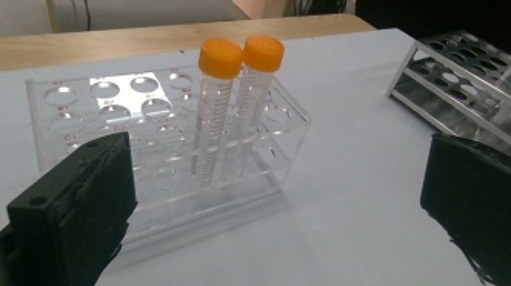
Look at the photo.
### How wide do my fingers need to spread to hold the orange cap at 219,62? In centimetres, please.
1.9 centimetres

